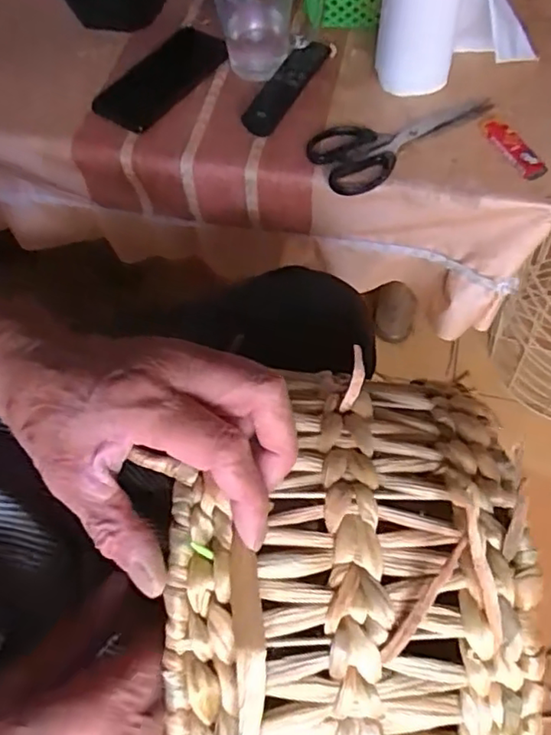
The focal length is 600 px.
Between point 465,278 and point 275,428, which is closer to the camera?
point 275,428

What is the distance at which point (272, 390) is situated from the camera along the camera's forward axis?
265mm

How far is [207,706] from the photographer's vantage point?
0.893 ft

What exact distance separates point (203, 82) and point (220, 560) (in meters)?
0.54

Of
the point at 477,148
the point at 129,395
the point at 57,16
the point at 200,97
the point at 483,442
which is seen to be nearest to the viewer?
the point at 129,395

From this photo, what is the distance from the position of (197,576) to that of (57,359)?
121 mm

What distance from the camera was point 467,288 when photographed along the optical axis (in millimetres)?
619

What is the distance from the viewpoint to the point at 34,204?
0.71 metres

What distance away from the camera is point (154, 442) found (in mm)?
260

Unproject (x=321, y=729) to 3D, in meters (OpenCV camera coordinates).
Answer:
(0.021, 0.161, 0.285)

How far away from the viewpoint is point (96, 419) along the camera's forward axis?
0.27 metres

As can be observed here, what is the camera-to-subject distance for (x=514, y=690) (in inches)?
11.19

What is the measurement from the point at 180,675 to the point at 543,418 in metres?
0.77

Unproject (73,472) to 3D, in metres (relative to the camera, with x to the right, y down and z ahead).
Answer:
(-0.092, 0.047, 0.275)

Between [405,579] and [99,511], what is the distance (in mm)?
144

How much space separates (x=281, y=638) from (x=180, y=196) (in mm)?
476

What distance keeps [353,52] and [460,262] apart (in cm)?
26.4

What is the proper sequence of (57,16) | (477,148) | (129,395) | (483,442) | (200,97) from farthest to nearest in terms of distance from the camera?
(57,16) > (200,97) > (477,148) > (483,442) > (129,395)

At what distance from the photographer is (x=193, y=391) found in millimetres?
270

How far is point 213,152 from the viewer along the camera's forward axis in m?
0.59

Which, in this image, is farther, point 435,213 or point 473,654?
point 435,213

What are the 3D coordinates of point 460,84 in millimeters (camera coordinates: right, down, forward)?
(197, -302, 613)
